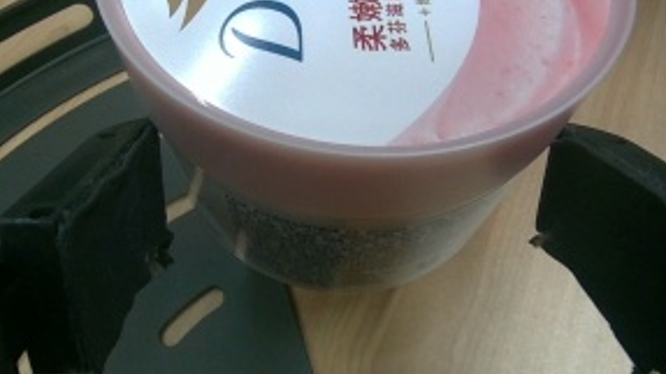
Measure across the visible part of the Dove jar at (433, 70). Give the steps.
Actual size ≈ 6.7 cm
Edges: (128, 70), (606, 70)
Size in pixels = 606 − 128 = 478 px
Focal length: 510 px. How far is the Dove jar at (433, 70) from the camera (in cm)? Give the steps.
Distance from the camera = focal length × actual size ÷ size in pixels = 510 × 6.7 ÷ 478 = 7.1 cm
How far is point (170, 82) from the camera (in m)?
0.07
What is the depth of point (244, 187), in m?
0.07
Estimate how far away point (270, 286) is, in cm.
17.9
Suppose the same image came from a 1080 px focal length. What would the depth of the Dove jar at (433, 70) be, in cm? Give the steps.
Distance from the camera = focal length × actual size ÷ size in pixels = 1080 × 6.7 ÷ 478 = 15.1 cm
